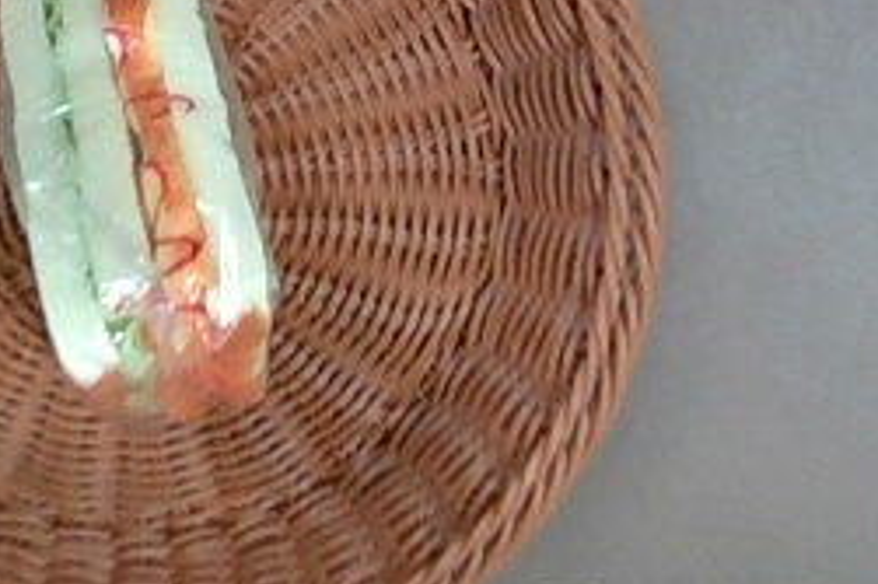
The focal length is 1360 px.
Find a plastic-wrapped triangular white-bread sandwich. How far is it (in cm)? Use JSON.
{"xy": [131, 176], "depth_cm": 30.5}
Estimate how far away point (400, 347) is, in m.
0.408
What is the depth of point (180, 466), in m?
0.414
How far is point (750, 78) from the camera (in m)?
0.402
